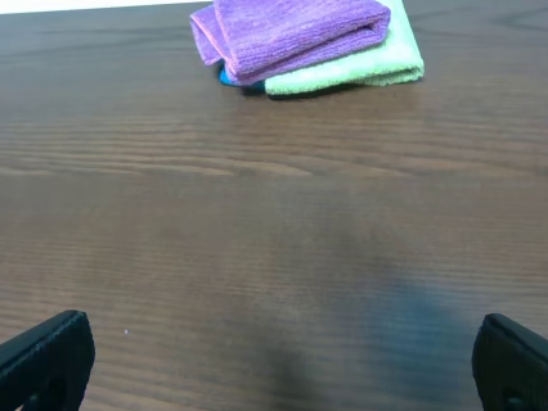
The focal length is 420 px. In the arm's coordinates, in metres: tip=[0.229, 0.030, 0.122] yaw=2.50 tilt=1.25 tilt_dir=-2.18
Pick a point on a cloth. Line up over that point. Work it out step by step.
Cloth: pixel (291, 17)
Where the gripper would land: below the image
Error right in the image: about 0.006 m
Error up in the image: about 0.316 m
Image right, in the arm's axes = (cos(yaw), sin(yaw)) = (cos(2.50), sin(2.50)) = (-0.801, 0.598)
Image up, in the arm's axes = (-sin(yaw), cos(yaw)) = (-0.598, -0.801)
Move = error right * image right + error up * image up = 0.006 * (-0.801, 0.598) + 0.316 * (-0.598, -0.801) = (-0.194, -0.250) m
New position = tip + move = (0.229, 0.030) + (-0.194, -0.250) = (0.035, -0.220) m
Distance to move = sqrt((-0.194)^2 + (-0.250)^2) = 0.316 m
Lined up already (within 0.02 m)? 0.316 >= 0.02, so no
